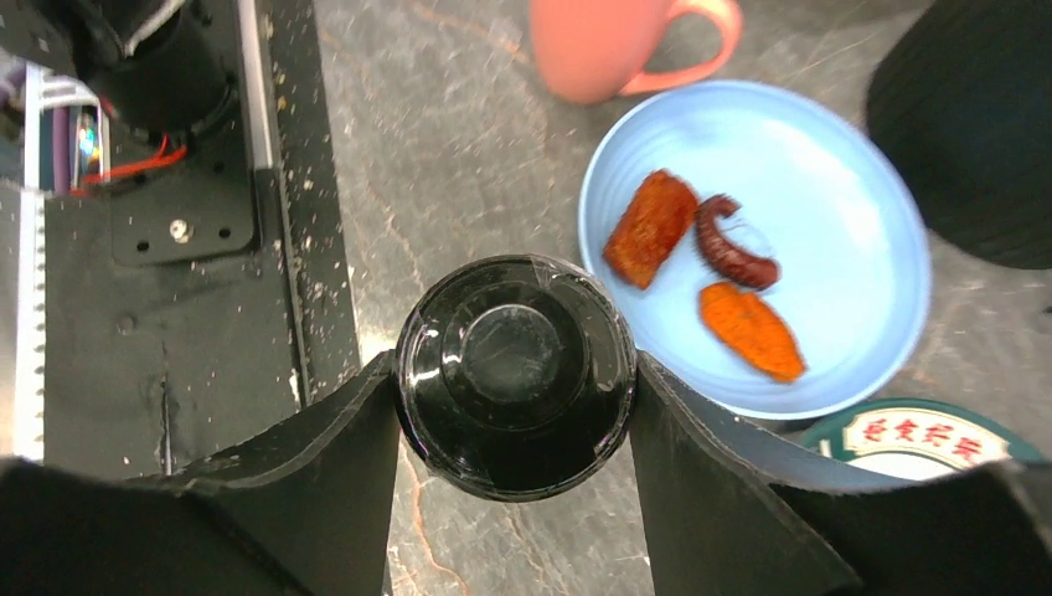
Input: To centre the green-rimmed plate near (914, 440) in the next shot, should the wrist yaw right or left?
Output: Right.
Input: If the green-rimmed plate near (914, 440) were pushed sideways toward the image's nearest edge, would it go right or left?
Output: Right.
